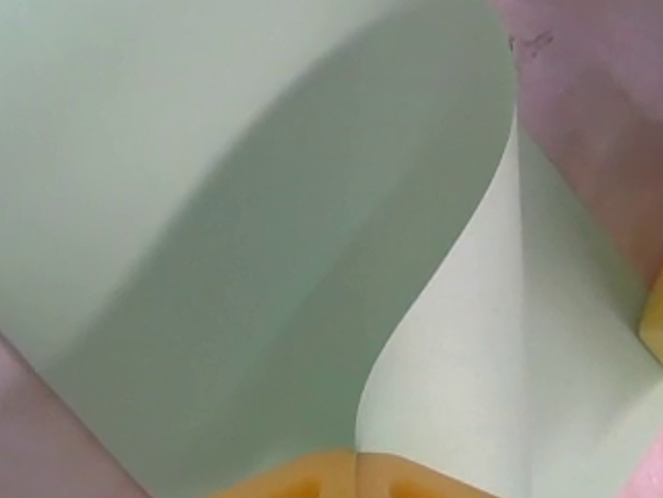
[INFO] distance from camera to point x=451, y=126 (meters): 0.156
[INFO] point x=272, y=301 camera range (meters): 0.138
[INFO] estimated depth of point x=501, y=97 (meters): 0.161
